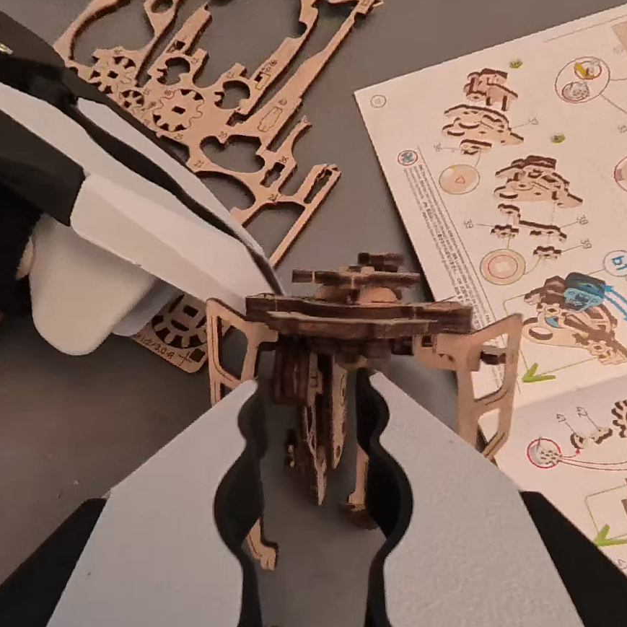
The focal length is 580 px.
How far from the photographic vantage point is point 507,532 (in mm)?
81

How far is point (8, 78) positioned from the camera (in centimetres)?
18.8

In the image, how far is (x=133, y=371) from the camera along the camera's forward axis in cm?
21.6

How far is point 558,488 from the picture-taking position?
0.167 metres

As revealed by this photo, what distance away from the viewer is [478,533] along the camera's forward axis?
8.2cm

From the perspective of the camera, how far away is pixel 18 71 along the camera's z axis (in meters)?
0.190

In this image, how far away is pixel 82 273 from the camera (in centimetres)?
17.4

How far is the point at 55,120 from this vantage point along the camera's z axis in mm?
170

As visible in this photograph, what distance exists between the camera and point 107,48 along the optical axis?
30.7cm
